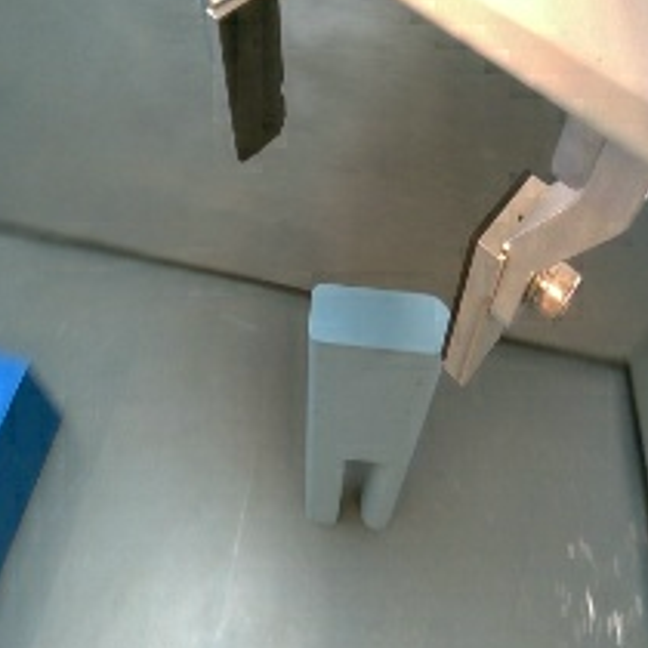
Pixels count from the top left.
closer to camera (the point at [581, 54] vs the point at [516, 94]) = point at [581, 54]
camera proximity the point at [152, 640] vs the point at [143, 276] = point at [152, 640]
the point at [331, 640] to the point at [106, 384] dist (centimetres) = 19
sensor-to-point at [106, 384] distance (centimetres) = 33
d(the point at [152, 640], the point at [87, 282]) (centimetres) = 20
